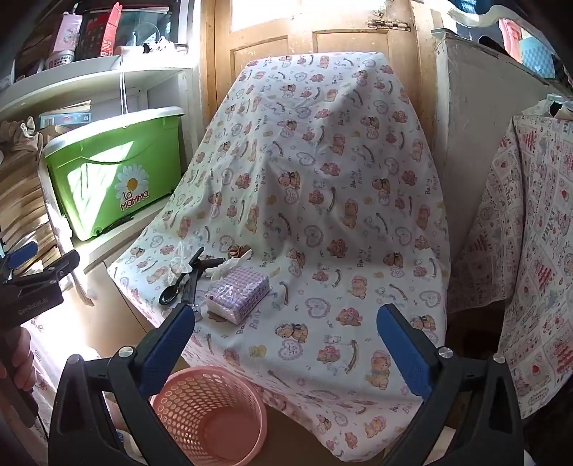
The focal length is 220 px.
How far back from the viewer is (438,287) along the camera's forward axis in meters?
0.265

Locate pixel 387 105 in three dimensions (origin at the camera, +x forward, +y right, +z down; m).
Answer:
(0.350, 0.205, -0.274)

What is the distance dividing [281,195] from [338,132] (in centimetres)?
16.0

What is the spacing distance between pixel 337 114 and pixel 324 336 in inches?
14.60

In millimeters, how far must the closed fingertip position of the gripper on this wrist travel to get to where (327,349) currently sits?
125

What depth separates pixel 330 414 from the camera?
0.266 metres

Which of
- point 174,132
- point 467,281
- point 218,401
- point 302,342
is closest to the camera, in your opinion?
point 302,342

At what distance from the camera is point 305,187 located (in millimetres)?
340

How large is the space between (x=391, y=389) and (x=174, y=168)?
73.9cm

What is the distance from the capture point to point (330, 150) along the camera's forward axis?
0.351 m

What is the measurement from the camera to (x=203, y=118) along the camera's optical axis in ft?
1.929

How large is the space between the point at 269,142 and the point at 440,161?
36.8cm

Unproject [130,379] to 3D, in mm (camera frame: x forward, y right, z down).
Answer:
(46, -50, 44)

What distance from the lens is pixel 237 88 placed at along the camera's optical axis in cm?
47.3

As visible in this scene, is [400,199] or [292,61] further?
[292,61]

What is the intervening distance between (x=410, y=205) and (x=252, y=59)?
69.0 cm

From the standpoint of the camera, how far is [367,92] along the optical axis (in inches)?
13.98

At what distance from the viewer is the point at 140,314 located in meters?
0.520

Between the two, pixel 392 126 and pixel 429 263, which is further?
pixel 392 126

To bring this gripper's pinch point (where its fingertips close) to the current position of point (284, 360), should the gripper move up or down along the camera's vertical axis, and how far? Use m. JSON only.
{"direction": "down", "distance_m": 0.086}

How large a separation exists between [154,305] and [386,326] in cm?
30.3

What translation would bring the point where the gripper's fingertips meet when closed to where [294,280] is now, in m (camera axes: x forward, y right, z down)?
(0.178, 0.011, 0.019)

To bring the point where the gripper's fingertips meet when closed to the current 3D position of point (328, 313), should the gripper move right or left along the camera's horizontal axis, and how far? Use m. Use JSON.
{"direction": "right", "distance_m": 0.052}

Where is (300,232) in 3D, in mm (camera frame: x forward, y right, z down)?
(358, 23, -14)

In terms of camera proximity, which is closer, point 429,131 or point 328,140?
point 328,140

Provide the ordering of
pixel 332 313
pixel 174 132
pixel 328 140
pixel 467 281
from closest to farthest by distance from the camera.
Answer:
1. pixel 332 313
2. pixel 328 140
3. pixel 467 281
4. pixel 174 132

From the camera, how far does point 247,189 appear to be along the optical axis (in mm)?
382
